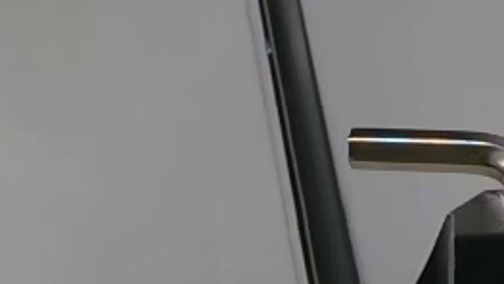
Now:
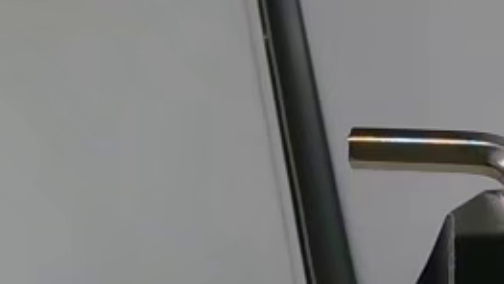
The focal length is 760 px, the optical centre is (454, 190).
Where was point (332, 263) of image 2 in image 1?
[336, 270]
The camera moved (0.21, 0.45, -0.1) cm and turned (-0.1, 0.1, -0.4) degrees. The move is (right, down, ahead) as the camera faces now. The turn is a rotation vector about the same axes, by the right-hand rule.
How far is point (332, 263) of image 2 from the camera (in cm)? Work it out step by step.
In image 1: (336, 270)
Lens distortion: small
Without the rotation = (336, 270) rotated by (0.1, -0.1, 0.4) degrees = (334, 268)
Shift in y = 268 - 263 = 5 px, too small to triangulate
Depth ≈ 89.6 cm
